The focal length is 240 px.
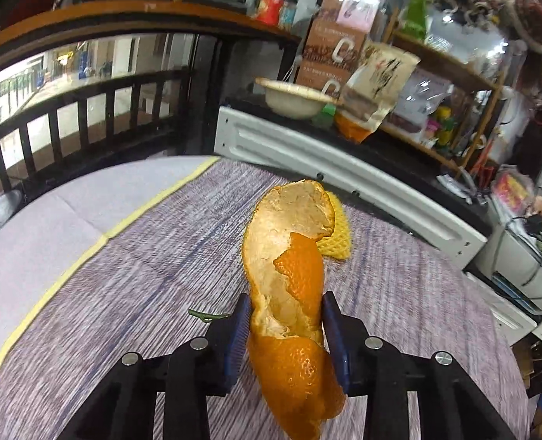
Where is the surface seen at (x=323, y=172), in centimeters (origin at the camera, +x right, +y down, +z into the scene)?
(12.5, -11.6, 56.2)

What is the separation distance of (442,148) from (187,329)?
32.59 inches

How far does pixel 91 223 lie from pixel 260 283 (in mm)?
232

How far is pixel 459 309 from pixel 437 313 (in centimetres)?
5.1

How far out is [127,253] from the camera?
0.668ft

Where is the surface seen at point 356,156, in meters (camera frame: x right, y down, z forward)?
(0.195, -0.150, 0.514)

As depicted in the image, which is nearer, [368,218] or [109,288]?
[109,288]

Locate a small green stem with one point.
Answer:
(205, 316)

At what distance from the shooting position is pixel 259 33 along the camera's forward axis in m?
0.646

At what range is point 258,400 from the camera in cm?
13.2

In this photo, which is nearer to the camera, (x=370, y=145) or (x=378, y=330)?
(x=378, y=330)

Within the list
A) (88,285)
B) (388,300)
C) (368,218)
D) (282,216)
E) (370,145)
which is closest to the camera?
(282,216)

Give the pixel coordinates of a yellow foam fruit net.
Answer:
(339,238)

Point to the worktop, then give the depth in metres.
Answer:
[112,288], 0.171 metres

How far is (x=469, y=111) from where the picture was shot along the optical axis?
511mm

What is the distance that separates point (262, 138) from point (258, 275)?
1.804ft

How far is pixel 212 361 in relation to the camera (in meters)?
0.069

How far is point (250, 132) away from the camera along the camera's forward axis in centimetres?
61.7

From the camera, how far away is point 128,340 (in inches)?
5.60

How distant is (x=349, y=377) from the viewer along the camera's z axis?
0.060 m
